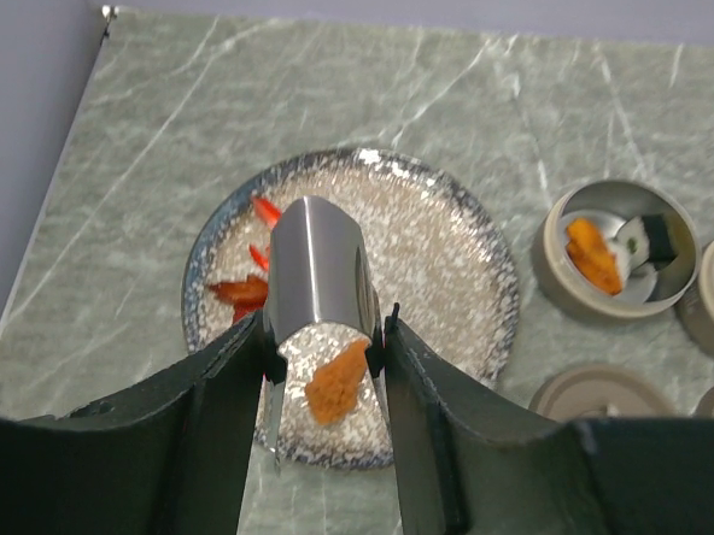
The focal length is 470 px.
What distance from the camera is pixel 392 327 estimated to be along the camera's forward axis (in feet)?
0.435

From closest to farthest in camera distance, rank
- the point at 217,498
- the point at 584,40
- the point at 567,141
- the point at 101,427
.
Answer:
1. the point at 101,427
2. the point at 217,498
3. the point at 567,141
4. the point at 584,40

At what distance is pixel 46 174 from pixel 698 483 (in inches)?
21.70

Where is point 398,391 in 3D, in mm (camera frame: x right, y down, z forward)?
(10, 29, 111)

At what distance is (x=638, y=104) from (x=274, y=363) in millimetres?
509

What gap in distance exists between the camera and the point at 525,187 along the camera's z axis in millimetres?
447

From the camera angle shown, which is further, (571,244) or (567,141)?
(567,141)

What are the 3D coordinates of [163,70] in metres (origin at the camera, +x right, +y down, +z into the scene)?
(-0.204, -0.208, 0.490)

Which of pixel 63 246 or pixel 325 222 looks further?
pixel 63 246

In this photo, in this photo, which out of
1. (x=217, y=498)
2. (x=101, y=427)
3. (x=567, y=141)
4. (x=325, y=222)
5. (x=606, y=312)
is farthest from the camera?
(x=567, y=141)

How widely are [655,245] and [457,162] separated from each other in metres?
0.181

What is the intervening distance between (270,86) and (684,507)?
510 mm

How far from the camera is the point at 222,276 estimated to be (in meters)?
0.393

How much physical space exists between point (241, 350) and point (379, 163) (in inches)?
13.53

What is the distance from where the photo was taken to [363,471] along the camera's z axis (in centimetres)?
35.2

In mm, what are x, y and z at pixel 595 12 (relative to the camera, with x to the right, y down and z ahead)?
(249, -267, 497)

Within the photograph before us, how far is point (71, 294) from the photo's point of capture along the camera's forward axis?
397 mm

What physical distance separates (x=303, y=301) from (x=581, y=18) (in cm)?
52.7

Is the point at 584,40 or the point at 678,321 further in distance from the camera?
the point at 584,40

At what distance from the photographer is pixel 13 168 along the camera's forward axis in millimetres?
424

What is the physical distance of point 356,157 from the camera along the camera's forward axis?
0.434m

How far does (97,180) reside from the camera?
0.439 m

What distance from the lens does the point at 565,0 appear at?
48.7 centimetres
